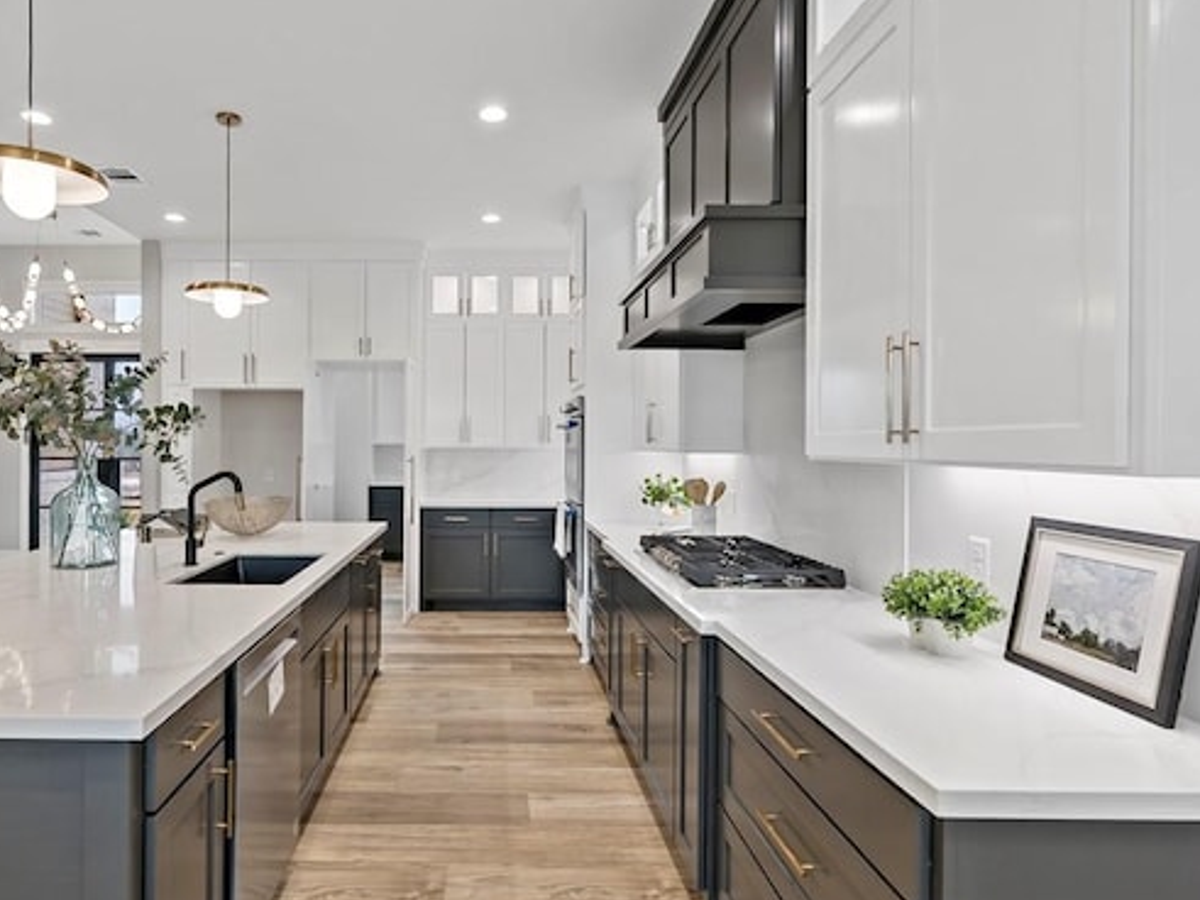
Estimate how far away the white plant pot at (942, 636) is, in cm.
171.2
